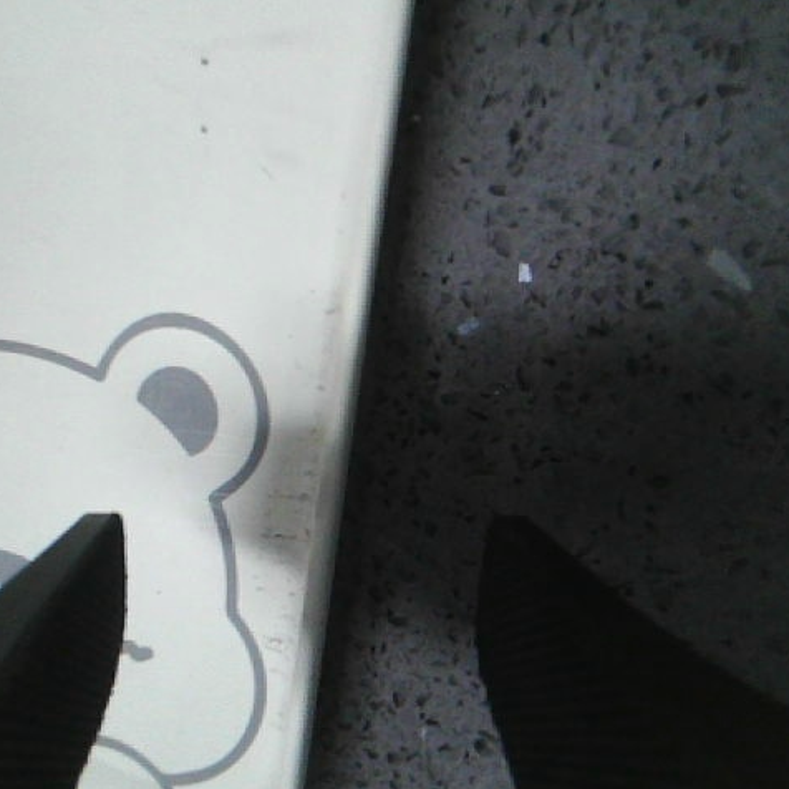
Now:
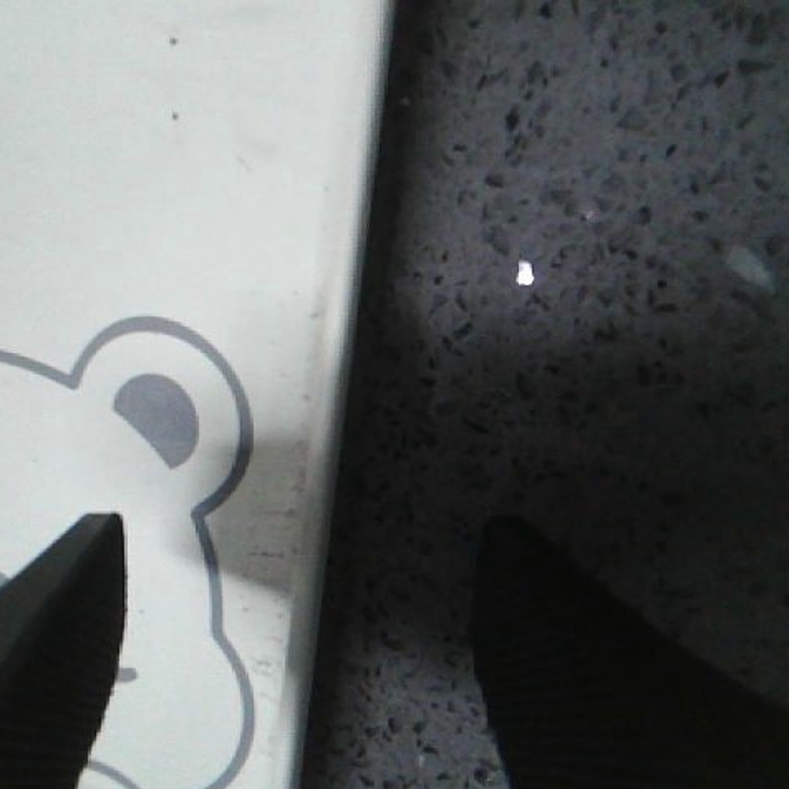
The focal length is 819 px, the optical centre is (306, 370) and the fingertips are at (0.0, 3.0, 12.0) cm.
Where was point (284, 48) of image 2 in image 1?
[307, 70]
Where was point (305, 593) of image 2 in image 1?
[316, 572]
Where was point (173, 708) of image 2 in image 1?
[187, 685]
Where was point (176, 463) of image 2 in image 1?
[196, 450]
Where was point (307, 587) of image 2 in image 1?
[319, 567]
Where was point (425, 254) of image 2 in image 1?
[432, 256]
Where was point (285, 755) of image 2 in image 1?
[296, 728]
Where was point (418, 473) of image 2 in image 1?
[424, 459]
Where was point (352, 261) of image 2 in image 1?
[366, 262]
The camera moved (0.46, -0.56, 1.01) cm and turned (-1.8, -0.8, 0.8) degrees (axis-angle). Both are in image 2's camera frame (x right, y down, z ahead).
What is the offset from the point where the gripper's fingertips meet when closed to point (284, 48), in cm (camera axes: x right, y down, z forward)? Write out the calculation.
In image 1: (307, 70)
Lens distortion: small
Without the rotation = (307, 70) rotated by (1.8, 0.8, -0.8) degrees = (314, 40)
Shift in x = 314 − 284 = 30 px
Pixels from centre = 314 − 306 = 8 px
Depth = (focal length × move right − pixels from centre × move ahead) ÷ shift = (819 × 0.46 − 8 × 1.01) ÷ 30 = (376.74 − 8.08) ÷ 30 = 368.66 ÷ 30 = 12.3 cm
Right of the camera = (x − centre x) × depth ÷ focal length = (284 − 306) × 12.3 ÷ 819 = -0.3 cm
Down from the camera = (y − centre y) × depth ÷ focal length = (48 − 370) × 12.3 ÷ 819 = -4.8 cm
Offset = (right, down, depth) − fingertips = (-0.3, -4.8, 12.3) − (0.0, 3.0, 12.0) = (-0.3, -7.8, 0.3) cm
Between the fingers? no
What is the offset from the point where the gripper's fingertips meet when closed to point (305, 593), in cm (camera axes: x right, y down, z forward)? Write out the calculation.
In image 1: (316, 572)
Lens distortion: small
Without the rotation = (316, 572) rotated by (1.8, 0.8, -0.8) degrees = (330, 545)
Shift in y = 545 − 593 = -48 px
Pixels from centre = 545 − 370 = 175 px
Depth = (focal length × move down − pixels from centre × move ahead) ÷ shift = (819 × (-0.56) − 175 × 1.01) ÷ (-48) = (-458.64 − 176.75) ÷ (-48) = -635.39 ÷ (-48) = 13.2 cm
Right of the camera = (x − centre x) × depth ÷ focal length = (305 − 306) × 13.2 ÷ 819 = 0.0 cm
Down from the camera = (y − centre y) × depth ÷ focal length = (593 − 370) × 13.2 ÷ 819 = 3.6 cm
Offset = (right, down, depth) − fingertips = (0.0, 3.6, 13.2) − (0.0, 3.0, 12.0) = (0.0, 0.6, 1.2) cm
Between the fingers? maybe
